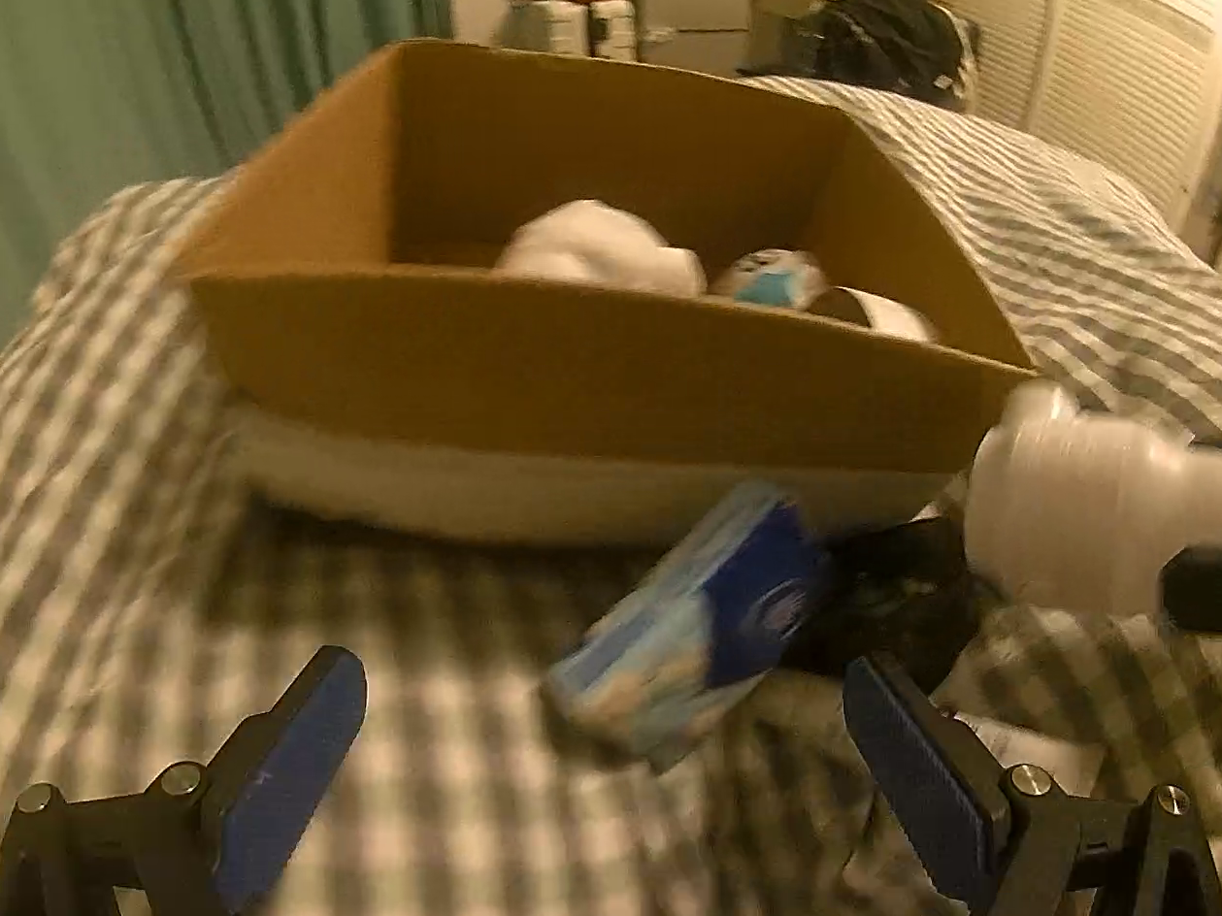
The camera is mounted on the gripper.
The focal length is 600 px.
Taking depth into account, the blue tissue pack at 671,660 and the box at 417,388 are eight centimetres apart.
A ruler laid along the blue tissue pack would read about seven centimetres.
